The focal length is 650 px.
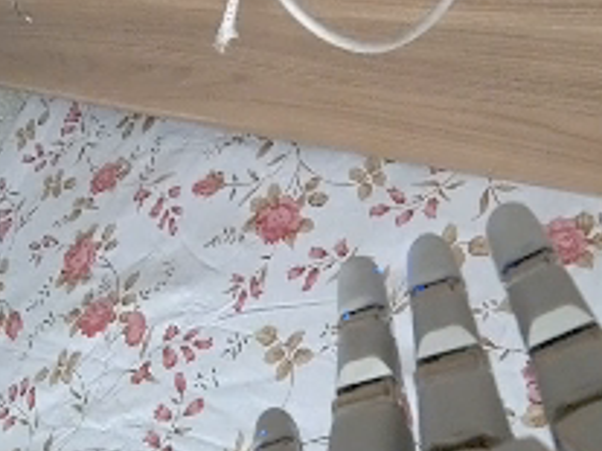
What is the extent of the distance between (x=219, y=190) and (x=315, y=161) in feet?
0.406

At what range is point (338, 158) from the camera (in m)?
0.736

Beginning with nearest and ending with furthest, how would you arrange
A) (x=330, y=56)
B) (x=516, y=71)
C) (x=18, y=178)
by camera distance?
1. (x=516, y=71)
2. (x=330, y=56)
3. (x=18, y=178)

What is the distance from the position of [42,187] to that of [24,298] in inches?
7.06

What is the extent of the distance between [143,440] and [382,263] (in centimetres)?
29.0

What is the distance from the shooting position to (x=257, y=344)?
641 millimetres

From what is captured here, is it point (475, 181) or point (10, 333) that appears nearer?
point (475, 181)

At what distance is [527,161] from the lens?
23.62 inches

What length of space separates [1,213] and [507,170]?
2.354ft

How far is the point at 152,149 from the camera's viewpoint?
884mm

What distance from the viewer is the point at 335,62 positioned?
2.037 feet

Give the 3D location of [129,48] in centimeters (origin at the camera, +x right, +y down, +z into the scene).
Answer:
(-20.1, -18.4, 76.8)

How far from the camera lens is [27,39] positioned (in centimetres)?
87.8

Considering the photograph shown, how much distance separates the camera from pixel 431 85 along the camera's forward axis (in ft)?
1.922

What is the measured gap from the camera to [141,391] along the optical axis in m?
0.666

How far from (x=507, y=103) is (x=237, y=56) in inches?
10.75

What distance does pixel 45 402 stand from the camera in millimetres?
713

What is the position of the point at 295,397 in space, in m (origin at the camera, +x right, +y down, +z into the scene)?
(-0.007, 0.148, 0.589)

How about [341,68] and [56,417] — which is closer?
[341,68]

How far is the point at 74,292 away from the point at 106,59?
26.7 centimetres

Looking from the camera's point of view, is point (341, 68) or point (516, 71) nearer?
point (516, 71)

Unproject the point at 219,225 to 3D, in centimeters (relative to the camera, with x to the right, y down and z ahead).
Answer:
(-9.7, 0.3, 75.5)

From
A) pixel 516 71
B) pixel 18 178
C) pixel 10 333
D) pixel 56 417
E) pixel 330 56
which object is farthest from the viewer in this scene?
pixel 18 178
